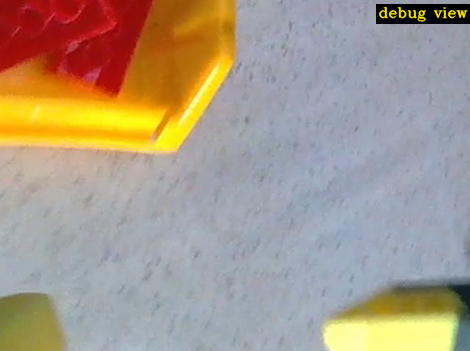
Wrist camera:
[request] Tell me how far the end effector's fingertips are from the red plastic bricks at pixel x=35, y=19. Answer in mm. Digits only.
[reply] 205
